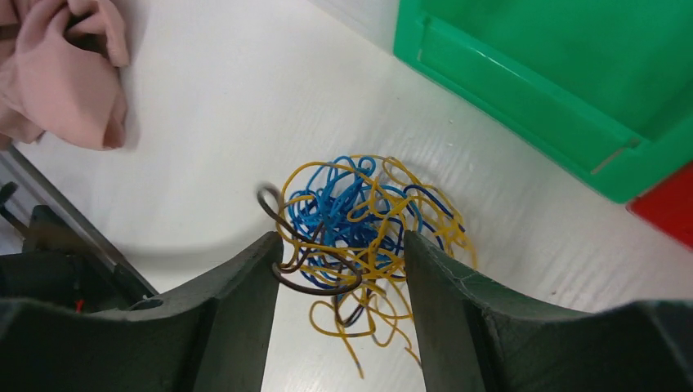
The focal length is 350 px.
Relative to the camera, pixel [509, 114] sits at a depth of 0.150 metres.
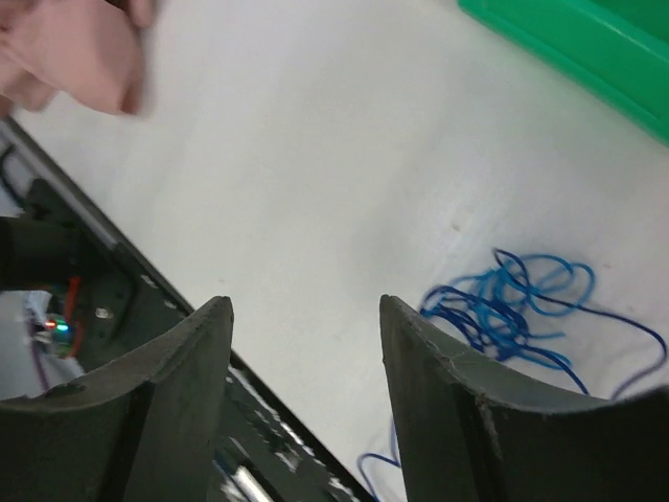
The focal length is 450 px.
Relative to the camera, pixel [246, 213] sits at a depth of 0.313 metres.
